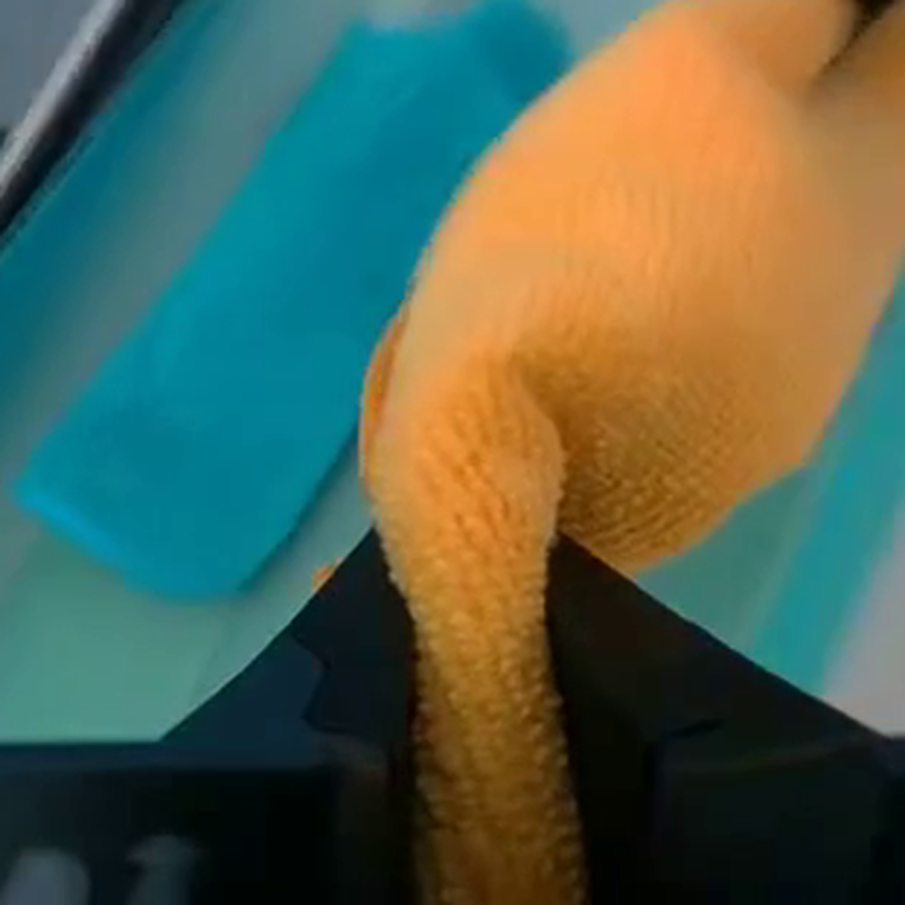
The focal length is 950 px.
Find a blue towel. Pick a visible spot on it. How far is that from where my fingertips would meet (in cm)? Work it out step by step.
Where the fingertips would meet: at (453, 556), depth ≈ 11.0 cm
Blue towel: at (254, 339), depth ≈ 23.4 cm
Forward = object depth - fingertip depth = 23.4 - 11.0 = 12.4 cm
Right of the fingertips ≈ -3.8 cm
Down from the fingertips ≈ -3.2 cm
Straight-line distance = sqrt(forward^2 + right^2 + down^2) = sqrt(12.4^2 + (-3.8)^2 + (-3.2)^2) = 13.4 cm
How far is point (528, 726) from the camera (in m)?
0.072
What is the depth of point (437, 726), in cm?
7.3
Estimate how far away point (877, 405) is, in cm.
24.3
